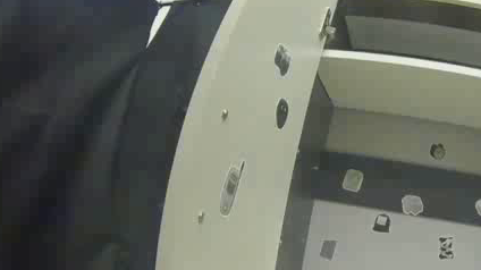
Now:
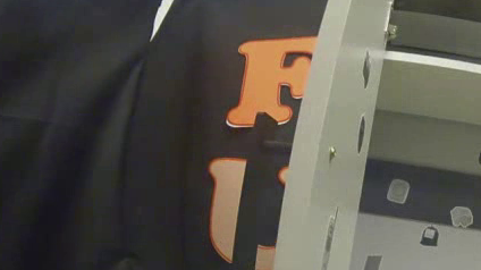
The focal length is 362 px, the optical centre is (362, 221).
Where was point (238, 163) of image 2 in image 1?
hidden
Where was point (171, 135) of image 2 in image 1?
[160, 133]
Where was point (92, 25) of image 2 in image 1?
[93, 31]
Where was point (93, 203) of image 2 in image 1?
[86, 191]
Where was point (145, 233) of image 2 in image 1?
[132, 221]
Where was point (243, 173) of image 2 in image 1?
hidden
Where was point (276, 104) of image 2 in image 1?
hidden
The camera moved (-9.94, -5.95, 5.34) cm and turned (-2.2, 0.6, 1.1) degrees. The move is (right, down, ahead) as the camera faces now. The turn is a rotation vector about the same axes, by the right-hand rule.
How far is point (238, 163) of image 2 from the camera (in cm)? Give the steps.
In image 1: hidden, so can't triangulate
Estimated depth ≈ 87.1 cm
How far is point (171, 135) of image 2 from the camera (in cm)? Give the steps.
In image 1: (160, 133)
Lens distortion: too large to triangulate
Estimated depth ≈ 85.9 cm
